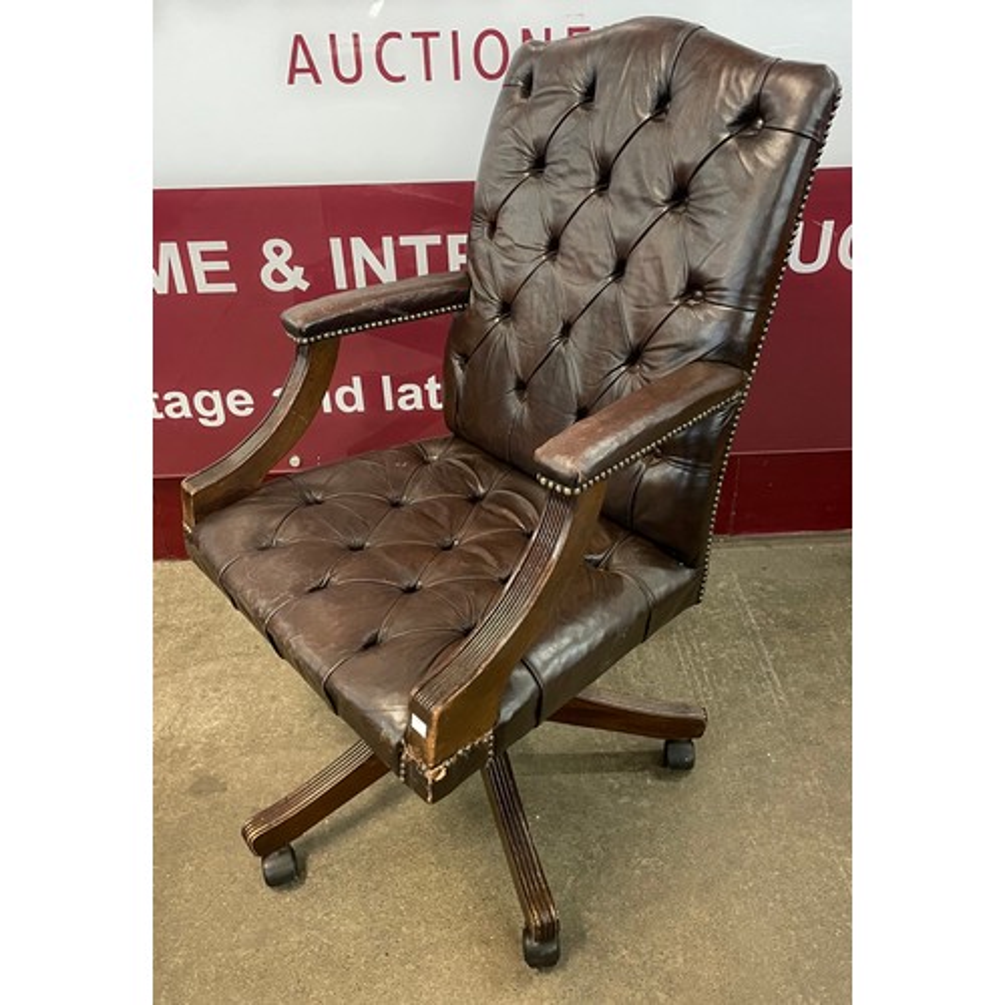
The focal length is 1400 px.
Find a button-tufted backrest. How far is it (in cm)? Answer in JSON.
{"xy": [630, 244], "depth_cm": 180.2}
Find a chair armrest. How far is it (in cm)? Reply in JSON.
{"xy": [543, 567], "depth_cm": 152.5}
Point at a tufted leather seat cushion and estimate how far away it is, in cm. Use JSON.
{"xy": [423, 581], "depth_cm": 172.3}
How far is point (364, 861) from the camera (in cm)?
194.5
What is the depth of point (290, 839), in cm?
191.2
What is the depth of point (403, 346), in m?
2.423
